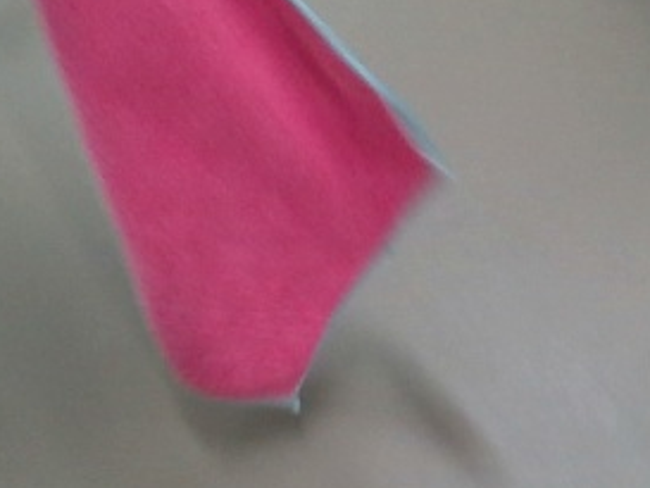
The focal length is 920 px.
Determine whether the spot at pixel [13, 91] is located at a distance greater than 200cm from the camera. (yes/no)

No.

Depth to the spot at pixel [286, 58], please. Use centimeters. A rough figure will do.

39cm.

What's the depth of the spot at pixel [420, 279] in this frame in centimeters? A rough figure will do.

57cm.

